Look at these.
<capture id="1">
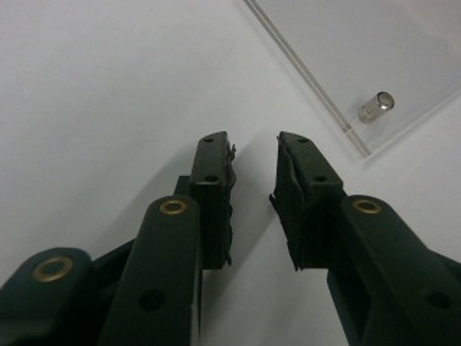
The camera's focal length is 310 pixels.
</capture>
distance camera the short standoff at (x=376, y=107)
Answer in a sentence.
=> The camera is separated from the short standoff at (x=376, y=107) by 13.0 cm.
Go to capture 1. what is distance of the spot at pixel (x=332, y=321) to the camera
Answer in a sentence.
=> The camera is separated from the spot at pixel (x=332, y=321) by 10.3 cm.
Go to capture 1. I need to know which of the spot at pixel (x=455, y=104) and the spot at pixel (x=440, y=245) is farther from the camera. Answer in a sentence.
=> Between the spot at pixel (x=455, y=104) and the spot at pixel (x=440, y=245), the object deeper in the scene is the spot at pixel (x=455, y=104).
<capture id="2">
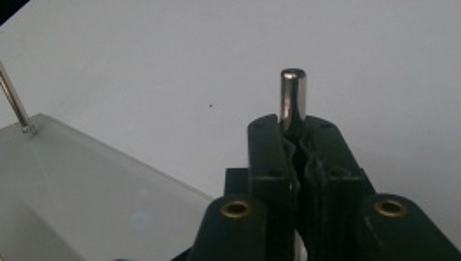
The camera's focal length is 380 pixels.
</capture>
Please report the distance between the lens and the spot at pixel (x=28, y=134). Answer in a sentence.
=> From the look of it, the spot at pixel (x=28, y=134) is 27.0 cm from the camera.
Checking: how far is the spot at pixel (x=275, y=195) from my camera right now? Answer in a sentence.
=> The spot at pixel (x=275, y=195) is at a depth of 7.5 cm.
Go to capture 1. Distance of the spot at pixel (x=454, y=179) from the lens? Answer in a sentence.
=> The z-distance from the camera to the spot at pixel (x=454, y=179) is 13.1 cm.
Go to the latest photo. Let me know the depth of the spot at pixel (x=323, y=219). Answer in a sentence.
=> Looking through the camera, the spot at pixel (x=323, y=219) is about 7.5 cm away.
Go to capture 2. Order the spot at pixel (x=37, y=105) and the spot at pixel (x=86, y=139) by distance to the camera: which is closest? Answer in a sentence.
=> The nearer to the camera, of the spot at pixel (x=37, y=105) and the spot at pixel (x=86, y=139), is the spot at pixel (x=86, y=139).
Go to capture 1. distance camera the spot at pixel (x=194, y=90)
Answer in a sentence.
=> The depth at the spot at pixel (x=194, y=90) is 12.1 cm.
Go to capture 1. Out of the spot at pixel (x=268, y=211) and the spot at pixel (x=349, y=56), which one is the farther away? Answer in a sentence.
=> Given the spot at pixel (x=268, y=211) and the spot at pixel (x=349, y=56), the farther one from the lens is the spot at pixel (x=349, y=56).
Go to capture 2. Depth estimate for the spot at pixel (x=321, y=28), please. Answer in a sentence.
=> The depth at the spot at pixel (x=321, y=28) is 19.5 cm.
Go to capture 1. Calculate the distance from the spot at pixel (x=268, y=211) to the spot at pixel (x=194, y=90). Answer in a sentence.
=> The spot at pixel (x=268, y=211) and the spot at pixel (x=194, y=90) are 5.4 cm apart.
